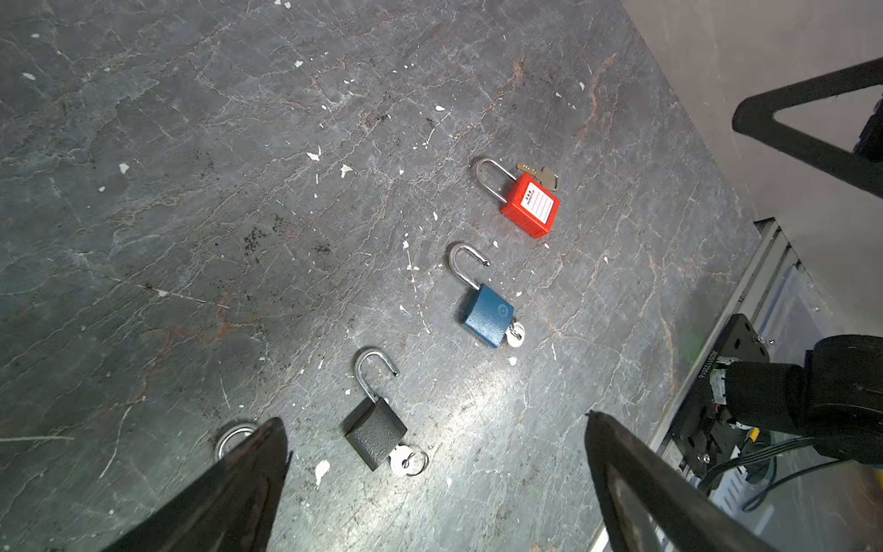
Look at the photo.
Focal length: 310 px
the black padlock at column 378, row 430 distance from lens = 8.0 inches.
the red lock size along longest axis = 3.5 inches.
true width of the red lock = 1.7 inches.
